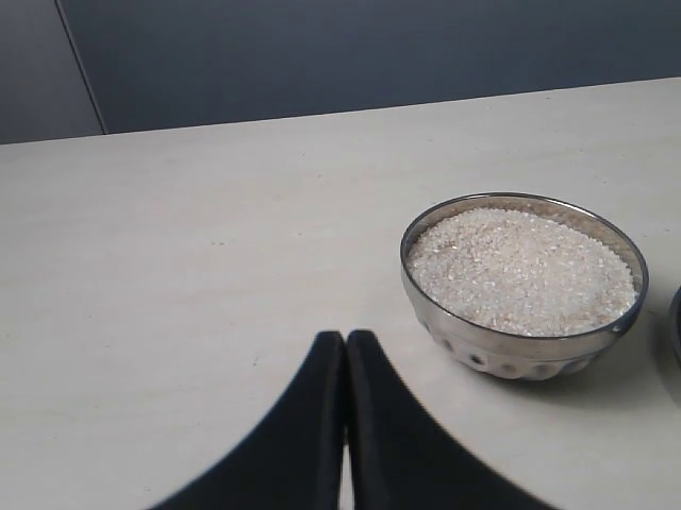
Input: From the tips of the fingers, how far is it to the bowl at (502,355)?
(1) 1.803 m
(2) 0.830 m
(3) 0.382 m
(4) 0.176 m
Output: 4
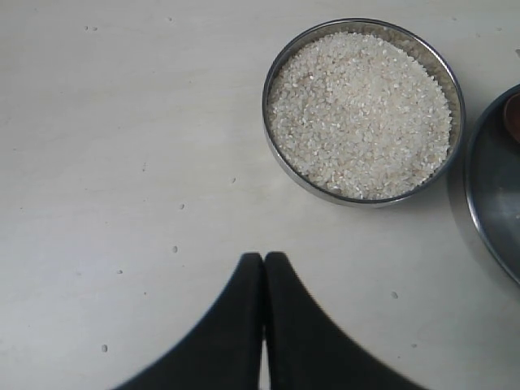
Input: From the tips of the fingers, how far is it to the bowl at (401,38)?
(1) 0.127 m
(2) 0.466 m
(3) 0.243 m
(4) 0.066 m
Output: 3
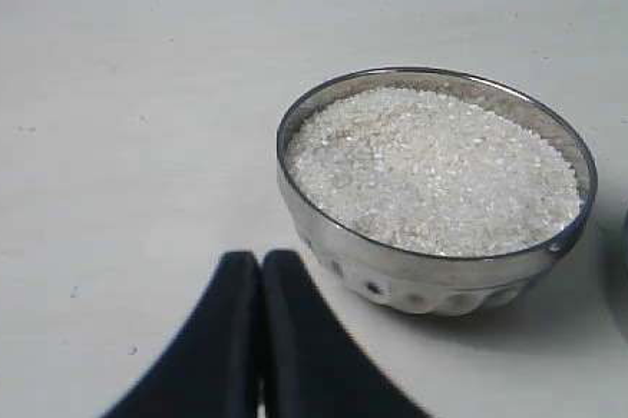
Input: From the tips of the fingers, how far is it to the bowl at (407,281)?
(1) 0.325 m
(2) 0.168 m
(3) 1.222 m
(4) 0.630 m
Output: 2
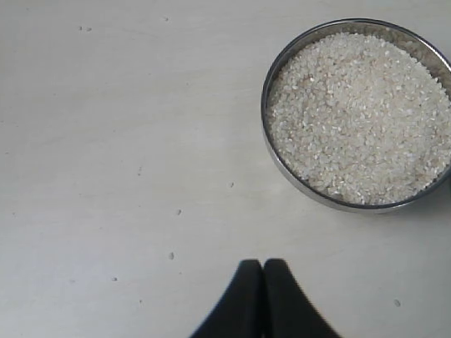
Input: From the tips of the fingers, how far is it to the bowl at (402,37)?
(1) 0.560 m
(2) 0.369 m
(3) 0.242 m
(4) 0.160 m
Output: 3
